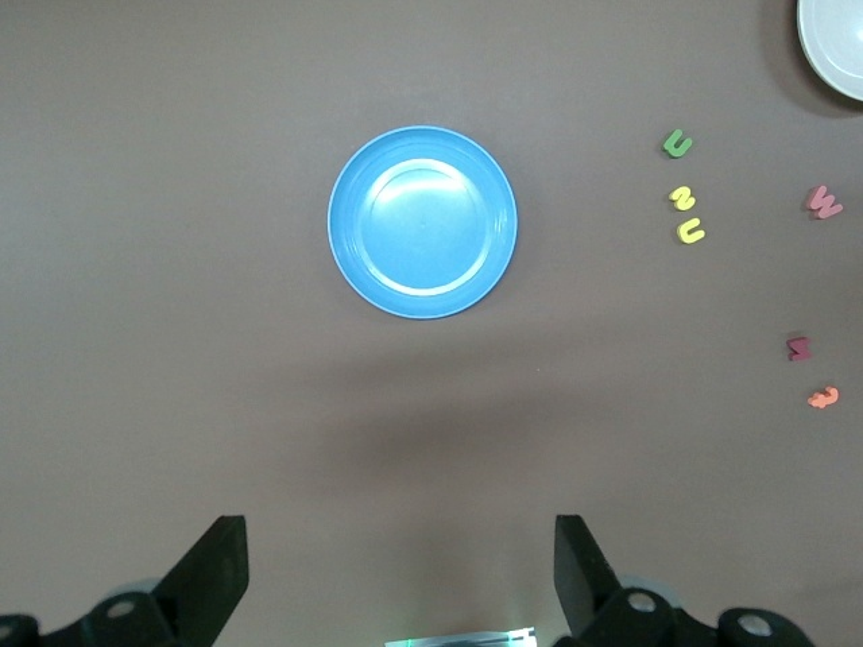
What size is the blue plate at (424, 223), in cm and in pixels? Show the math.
Actual size: about 19.6 cm
Edge pixels: (422, 127), (422, 317)
Apparent size = 317 - 127 = 190 px
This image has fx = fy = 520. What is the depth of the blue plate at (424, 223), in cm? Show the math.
Depth = focal length * actual size / apparent size = 520 * 19.6 / 190 = 53.6 cm
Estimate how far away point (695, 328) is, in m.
0.586
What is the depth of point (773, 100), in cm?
53.9
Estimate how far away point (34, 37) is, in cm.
53.2
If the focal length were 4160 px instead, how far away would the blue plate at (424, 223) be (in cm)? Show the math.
Depth = focal length * actual size / apparent size = 4160 * 19.6 / 190 = 429.1 cm
